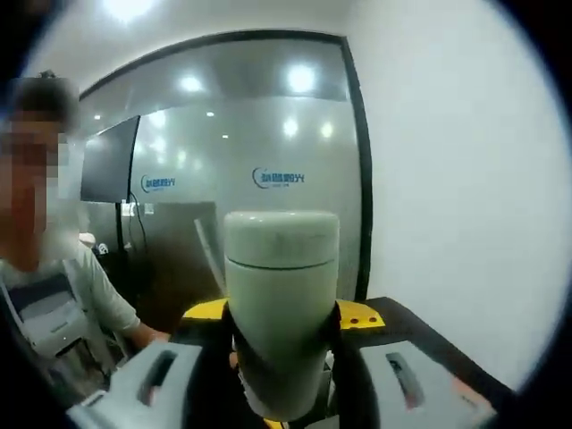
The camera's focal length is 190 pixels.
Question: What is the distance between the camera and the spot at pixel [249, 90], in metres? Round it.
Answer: Approximately 0.85 m.

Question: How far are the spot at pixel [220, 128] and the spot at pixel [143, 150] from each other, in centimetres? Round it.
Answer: Approximately 50 cm.

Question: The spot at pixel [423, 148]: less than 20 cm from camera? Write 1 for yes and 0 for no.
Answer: 0

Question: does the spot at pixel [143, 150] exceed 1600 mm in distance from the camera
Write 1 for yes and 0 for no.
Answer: 0

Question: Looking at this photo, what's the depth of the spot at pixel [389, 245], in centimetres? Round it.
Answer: Approximately 73 cm.

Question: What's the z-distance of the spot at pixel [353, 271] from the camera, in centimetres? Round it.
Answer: Approximately 93 cm.

